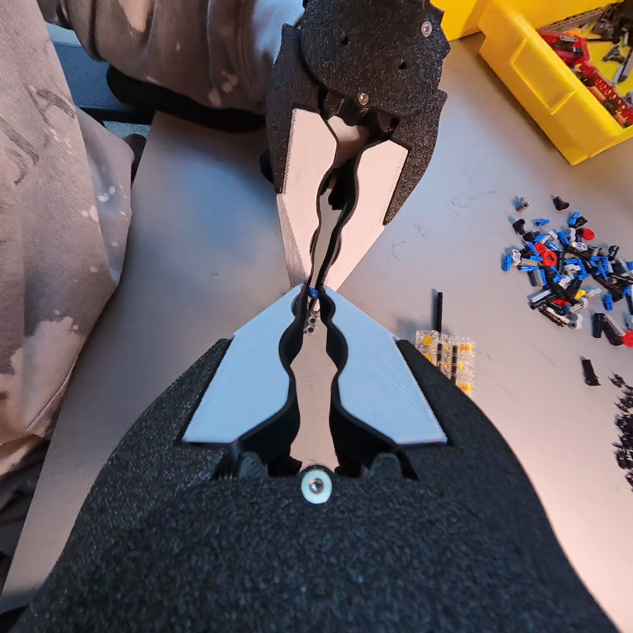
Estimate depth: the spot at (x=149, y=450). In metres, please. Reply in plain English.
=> Roughly 0.062 m from the viewpoint.
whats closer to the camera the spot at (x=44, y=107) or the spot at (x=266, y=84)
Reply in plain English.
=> The nearer one is the spot at (x=44, y=107).
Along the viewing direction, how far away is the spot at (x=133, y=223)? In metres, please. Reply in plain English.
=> 0.239 m.
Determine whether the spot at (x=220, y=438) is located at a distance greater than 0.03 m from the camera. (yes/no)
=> Yes
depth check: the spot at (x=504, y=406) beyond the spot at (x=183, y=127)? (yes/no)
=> No
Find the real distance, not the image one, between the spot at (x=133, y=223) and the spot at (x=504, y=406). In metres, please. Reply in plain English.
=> Best guess: 0.368 m.
